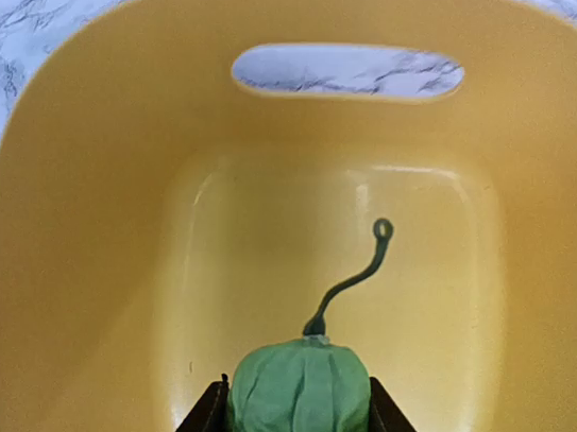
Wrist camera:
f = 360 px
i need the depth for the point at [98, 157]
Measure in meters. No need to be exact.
about 0.12 m
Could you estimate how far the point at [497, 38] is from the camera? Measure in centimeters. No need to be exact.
about 9 cm
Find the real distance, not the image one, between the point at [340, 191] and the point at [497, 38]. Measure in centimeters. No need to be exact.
about 11 cm
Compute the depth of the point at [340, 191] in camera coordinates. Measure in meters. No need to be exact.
about 0.18 m
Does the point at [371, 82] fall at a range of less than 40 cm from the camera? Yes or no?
yes
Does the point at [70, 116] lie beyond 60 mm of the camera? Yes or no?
yes
